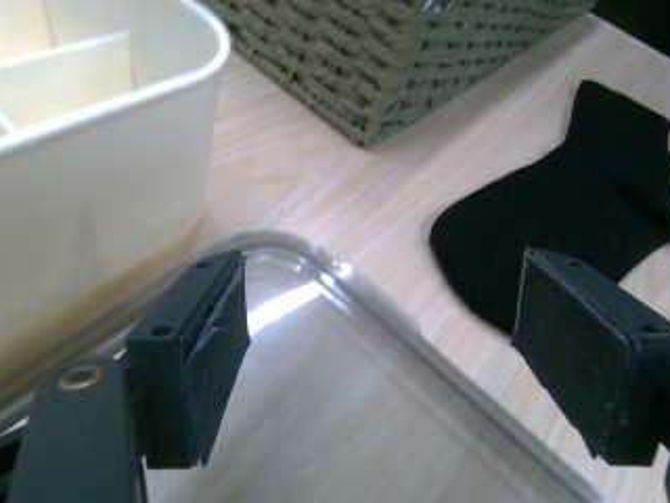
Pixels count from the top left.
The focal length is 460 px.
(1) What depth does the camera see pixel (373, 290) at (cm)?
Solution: 18.9 centimeters
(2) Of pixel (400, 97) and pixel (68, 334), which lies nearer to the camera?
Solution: Pixel (68, 334)
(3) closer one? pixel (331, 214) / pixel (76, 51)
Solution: Pixel (76, 51)
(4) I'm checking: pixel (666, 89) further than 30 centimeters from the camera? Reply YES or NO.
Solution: YES
